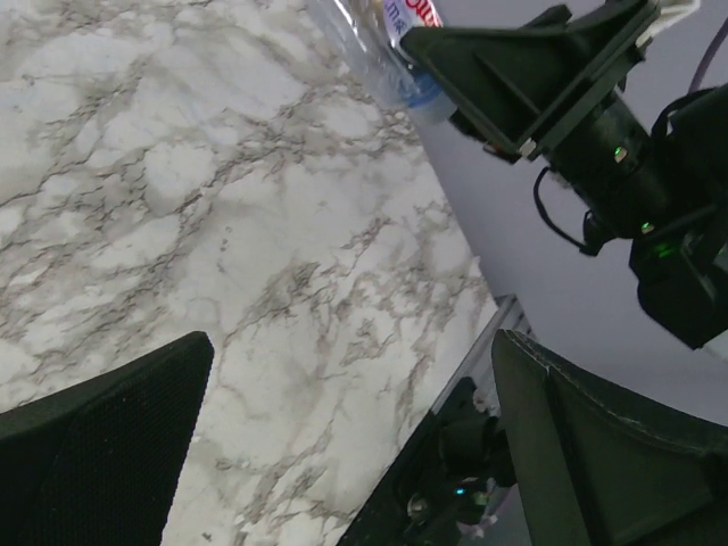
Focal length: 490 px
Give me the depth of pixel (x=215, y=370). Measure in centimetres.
Its depth is about 37.3 centimetres.
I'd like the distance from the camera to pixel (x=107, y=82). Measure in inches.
Pixel (x=107, y=82) sits about 14.5 inches away.
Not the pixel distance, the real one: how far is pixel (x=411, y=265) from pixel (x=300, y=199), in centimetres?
Just about 17.4 centimetres.
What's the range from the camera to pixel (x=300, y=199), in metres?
Maybe 0.489 metres.
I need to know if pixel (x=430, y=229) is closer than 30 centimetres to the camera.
no
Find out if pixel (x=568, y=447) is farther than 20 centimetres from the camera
no
